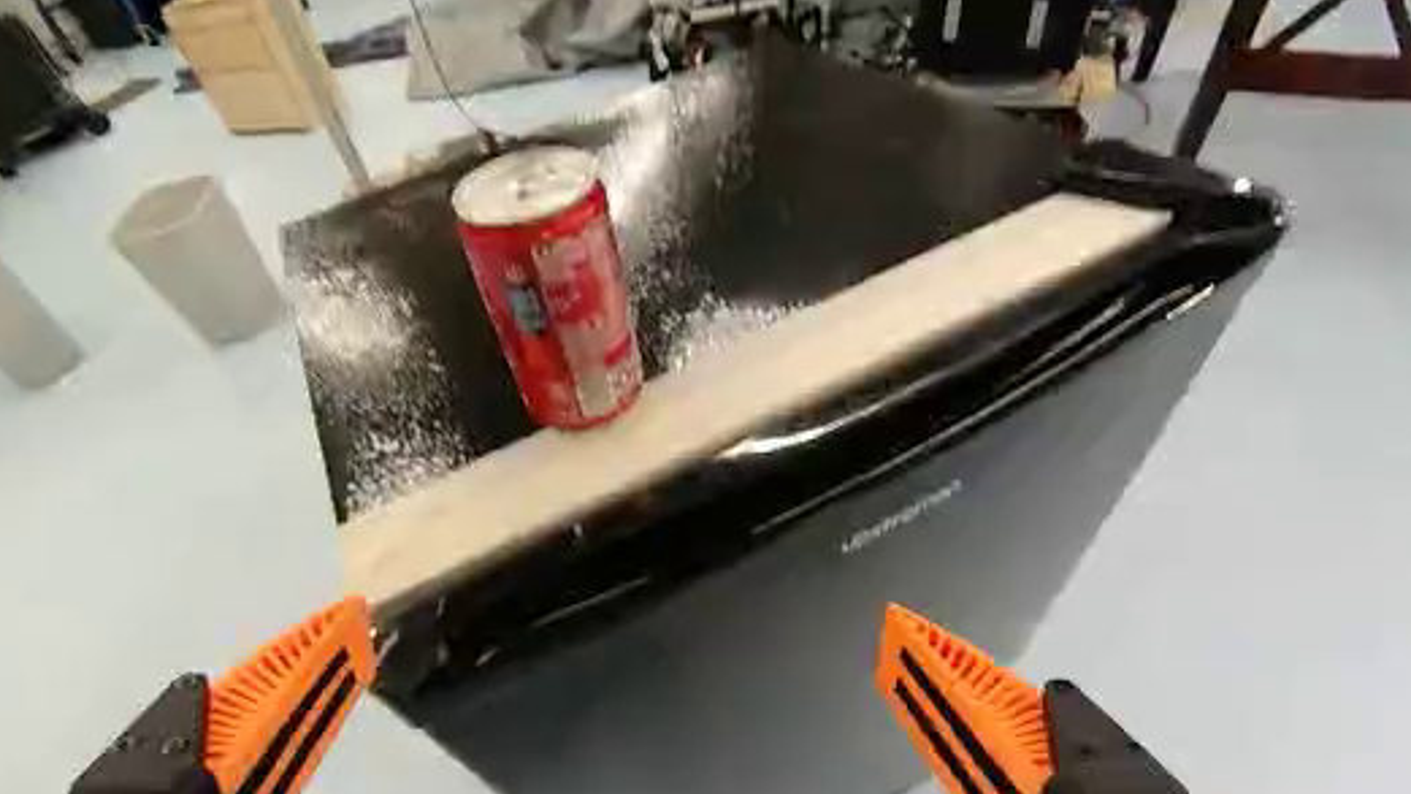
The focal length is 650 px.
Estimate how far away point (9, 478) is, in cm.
168.0
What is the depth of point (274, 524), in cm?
141.2
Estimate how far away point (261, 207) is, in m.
2.577
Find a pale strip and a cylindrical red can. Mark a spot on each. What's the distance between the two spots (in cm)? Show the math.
Pale strip: pixel (540, 483), depth: about 28.4 cm
Cylindrical red can: pixel (534, 207), depth: about 22.9 cm
Offset across the image: about 9.8 cm
Depth offset = 28.4 - 22.9 = 5.5 cm
Straight-line distance = sqrt(offset across the image^2 + depth offset^2) = sqrt(9.8^2 + 5.5^2) = 11.2 cm
